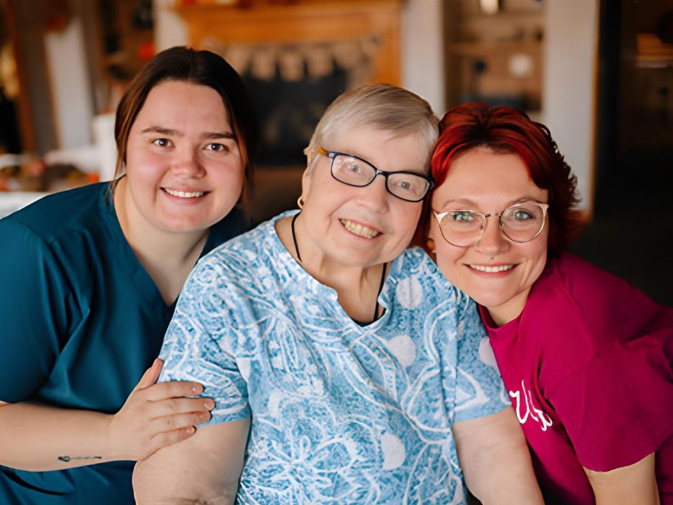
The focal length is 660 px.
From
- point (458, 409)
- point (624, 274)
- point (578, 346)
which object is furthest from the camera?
point (624, 274)

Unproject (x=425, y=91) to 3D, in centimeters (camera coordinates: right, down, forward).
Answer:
(61, -110, 454)

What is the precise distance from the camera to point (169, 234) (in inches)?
42.4

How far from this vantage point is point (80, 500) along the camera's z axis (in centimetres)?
107

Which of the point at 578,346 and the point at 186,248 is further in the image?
the point at 186,248

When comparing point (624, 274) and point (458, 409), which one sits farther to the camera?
point (624, 274)

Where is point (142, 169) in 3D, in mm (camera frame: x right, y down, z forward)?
(-294, -125, 1005)

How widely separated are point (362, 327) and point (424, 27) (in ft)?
12.9

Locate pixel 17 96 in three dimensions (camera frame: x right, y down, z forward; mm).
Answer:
(-2385, -1167, 4930)

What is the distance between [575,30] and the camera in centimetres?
396

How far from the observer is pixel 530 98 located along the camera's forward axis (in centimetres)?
461

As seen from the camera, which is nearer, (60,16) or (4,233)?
(4,233)

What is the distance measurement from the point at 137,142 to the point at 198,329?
1.09 ft

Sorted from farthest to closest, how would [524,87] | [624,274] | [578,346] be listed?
[524,87], [624,274], [578,346]

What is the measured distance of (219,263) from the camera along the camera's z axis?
0.89 m

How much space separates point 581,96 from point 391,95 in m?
3.42

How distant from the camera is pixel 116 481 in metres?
1.07

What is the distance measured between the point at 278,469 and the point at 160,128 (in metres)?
0.52

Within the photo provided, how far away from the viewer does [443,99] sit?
4558mm

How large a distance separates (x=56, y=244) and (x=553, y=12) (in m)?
3.74

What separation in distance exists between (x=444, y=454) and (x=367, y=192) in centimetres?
41

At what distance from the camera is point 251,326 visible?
2.83ft

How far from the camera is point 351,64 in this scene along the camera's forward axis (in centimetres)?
465
